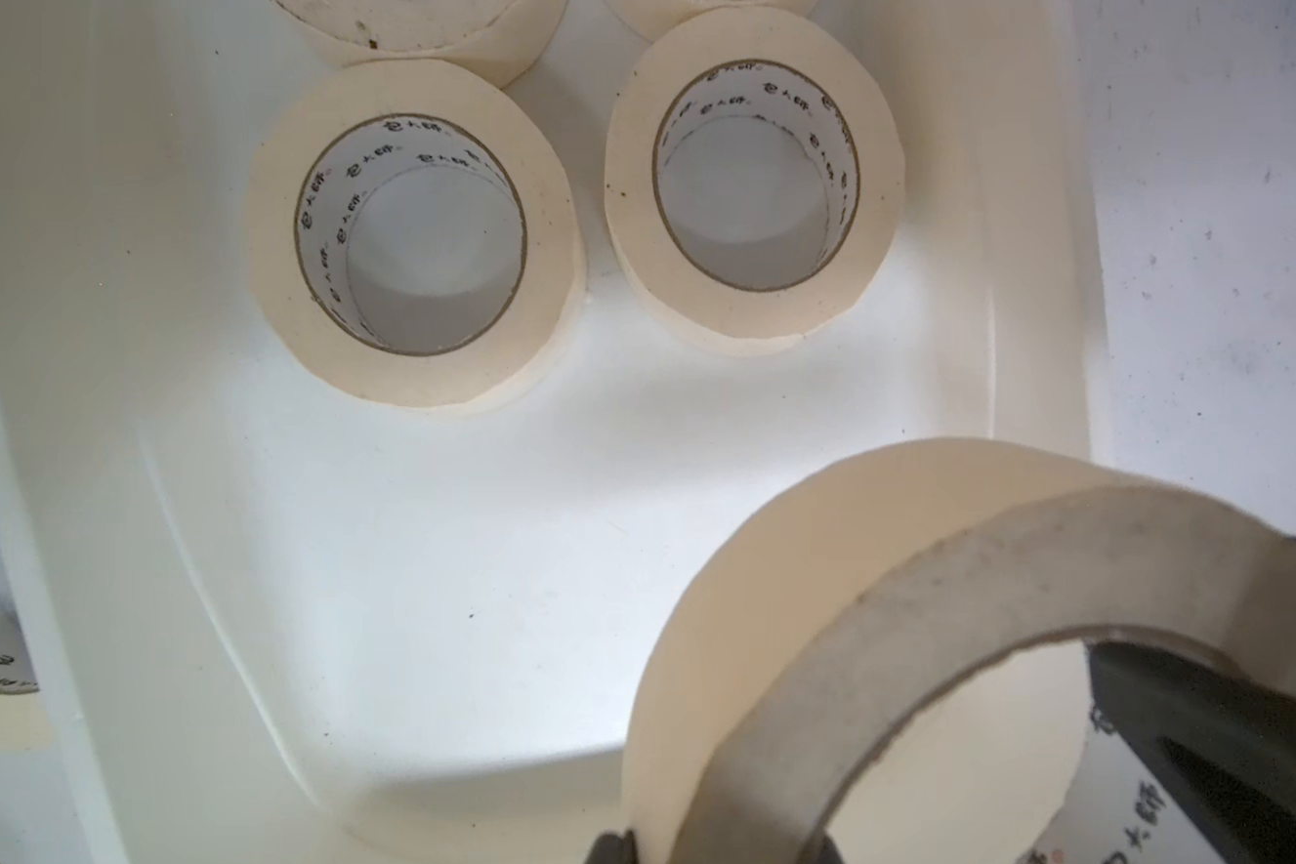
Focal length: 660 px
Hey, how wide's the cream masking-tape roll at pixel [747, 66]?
around 11.4 centimetres
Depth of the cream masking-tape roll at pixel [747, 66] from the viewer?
around 24.6 centimetres
